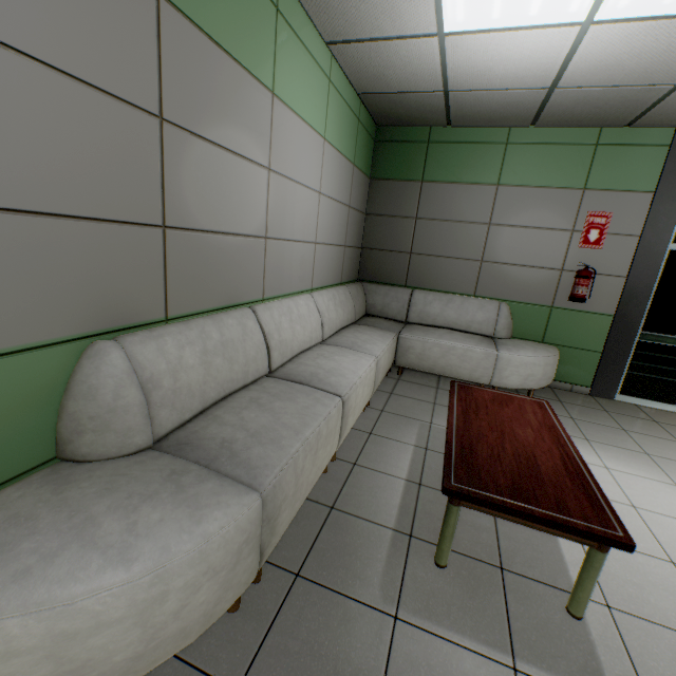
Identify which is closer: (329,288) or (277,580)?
(277,580)

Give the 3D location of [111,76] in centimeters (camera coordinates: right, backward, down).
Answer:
(-93, -138, -107)

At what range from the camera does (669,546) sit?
214 centimetres

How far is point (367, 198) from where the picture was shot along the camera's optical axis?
5.05m

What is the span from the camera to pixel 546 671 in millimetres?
1409

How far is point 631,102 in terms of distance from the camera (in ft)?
11.1

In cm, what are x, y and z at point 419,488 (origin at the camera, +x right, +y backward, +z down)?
(59, -242, 108)

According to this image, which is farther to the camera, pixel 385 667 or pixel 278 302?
pixel 278 302

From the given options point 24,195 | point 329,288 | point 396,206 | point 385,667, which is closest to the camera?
point 24,195

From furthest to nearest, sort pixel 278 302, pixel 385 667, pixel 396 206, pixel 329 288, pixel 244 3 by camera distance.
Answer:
pixel 396 206 → pixel 329 288 → pixel 278 302 → pixel 244 3 → pixel 385 667

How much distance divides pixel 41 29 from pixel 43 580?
1755 millimetres

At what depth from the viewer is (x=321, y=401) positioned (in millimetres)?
2232

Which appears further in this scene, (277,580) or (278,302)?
(278,302)

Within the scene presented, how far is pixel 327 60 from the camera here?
10.2ft

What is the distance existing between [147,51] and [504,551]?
314cm

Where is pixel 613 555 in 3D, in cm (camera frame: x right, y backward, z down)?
(166, -203, 131)

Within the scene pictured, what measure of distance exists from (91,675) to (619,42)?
4.56m

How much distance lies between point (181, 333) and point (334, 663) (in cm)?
164

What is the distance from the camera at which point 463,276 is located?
16.0 feet

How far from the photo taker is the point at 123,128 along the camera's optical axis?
147 cm

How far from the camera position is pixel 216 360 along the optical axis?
6.51 ft

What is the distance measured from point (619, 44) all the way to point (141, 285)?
378 centimetres

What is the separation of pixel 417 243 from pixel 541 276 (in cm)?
172
